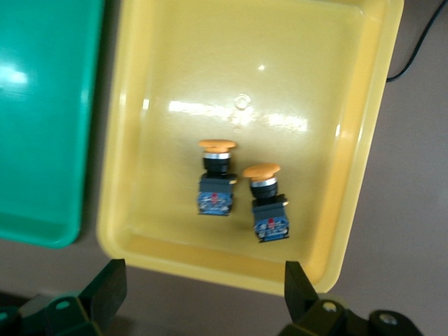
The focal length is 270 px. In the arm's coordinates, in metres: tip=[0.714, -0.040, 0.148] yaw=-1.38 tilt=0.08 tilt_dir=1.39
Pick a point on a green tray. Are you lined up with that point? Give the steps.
Green tray: pixel (49, 36)
Where the gripper would land: (223, 216)
Gap right in the picture ≈ -0.195 m
Gap up in the picture ≈ 0.200 m
Picture right, in the arm's axes = (cos(yaw), sin(yaw)) = (cos(-1.38), sin(-1.38)) = (0.190, -0.982)
Picture up, in the arm's axes = (-sin(yaw), cos(yaw)) = (0.982, 0.190)
Move = gap right * picture right + gap up * picture up = -0.195 * (0.190, -0.982) + 0.200 * (0.982, 0.190) = (0.159, 0.229) m
Goal = tip + move = (0.714, -0.040) + (0.159, 0.229) = (0.873, 0.189) m
Length of the move = sqrt(0.159^2 + 0.229^2) = 0.279 m
Lined up (within 0.02 m)? 0.279 >= 0.02, so no
